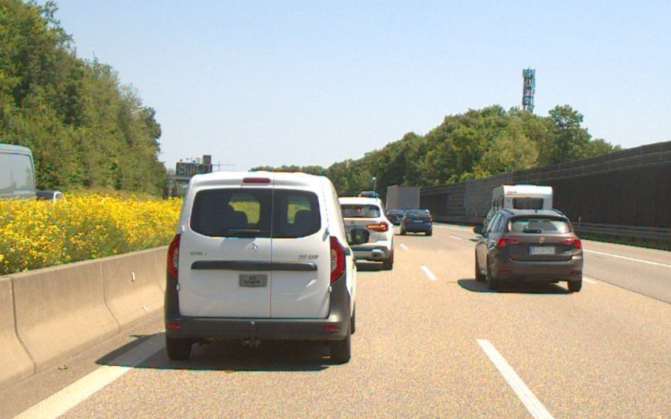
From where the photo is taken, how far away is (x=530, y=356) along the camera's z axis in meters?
12.9

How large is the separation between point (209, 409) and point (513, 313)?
9347 millimetres

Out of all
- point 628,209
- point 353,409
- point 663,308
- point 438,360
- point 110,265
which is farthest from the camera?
point 628,209

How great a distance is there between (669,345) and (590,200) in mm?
65315

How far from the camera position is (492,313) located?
59.2ft

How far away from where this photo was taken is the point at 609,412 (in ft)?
30.7

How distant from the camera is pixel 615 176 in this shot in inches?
2804

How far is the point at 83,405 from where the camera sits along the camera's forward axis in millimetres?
9508

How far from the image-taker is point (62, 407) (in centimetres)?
940

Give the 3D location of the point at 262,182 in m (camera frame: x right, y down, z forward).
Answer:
(-0.65, -0.23, 10.84)

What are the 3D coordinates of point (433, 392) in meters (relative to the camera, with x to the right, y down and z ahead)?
(0.83, 1.47, 10.32)

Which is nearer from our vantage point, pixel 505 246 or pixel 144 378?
pixel 144 378

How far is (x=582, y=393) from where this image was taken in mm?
10357

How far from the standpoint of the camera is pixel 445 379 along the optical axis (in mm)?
11098

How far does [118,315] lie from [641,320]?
7.33m

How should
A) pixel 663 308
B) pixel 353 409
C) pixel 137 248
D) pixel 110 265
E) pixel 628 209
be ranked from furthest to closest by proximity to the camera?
pixel 628 209, pixel 663 308, pixel 137 248, pixel 110 265, pixel 353 409

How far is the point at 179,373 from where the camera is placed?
449 inches

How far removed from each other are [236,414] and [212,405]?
299 mm

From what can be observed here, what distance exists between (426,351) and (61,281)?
12.8 ft

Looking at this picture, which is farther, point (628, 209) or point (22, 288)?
point (628, 209)

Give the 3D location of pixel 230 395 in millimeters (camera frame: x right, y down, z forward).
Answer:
(-863, 1456, 10104)

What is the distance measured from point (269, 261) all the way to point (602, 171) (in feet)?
219

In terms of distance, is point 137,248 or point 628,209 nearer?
point 137,248
